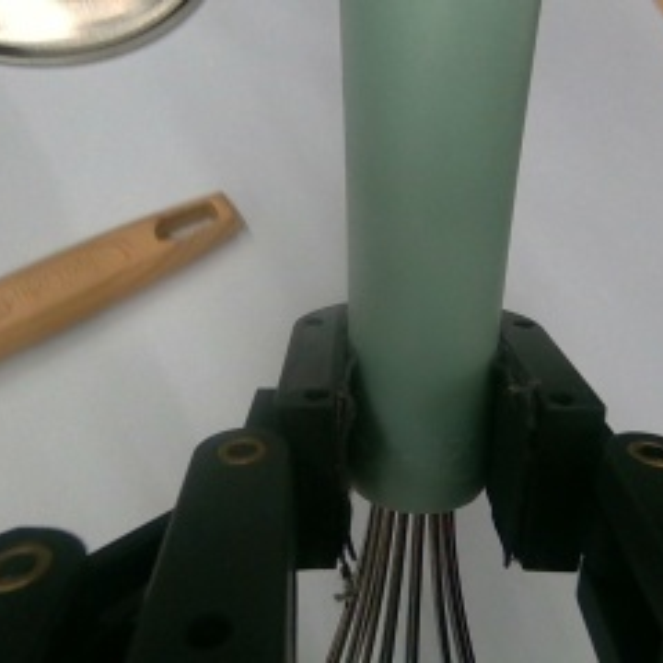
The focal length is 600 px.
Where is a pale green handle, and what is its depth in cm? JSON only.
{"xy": [437, 53], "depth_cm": 6.7}
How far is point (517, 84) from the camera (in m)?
0.071
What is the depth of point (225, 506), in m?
0.062
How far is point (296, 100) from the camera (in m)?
0.240
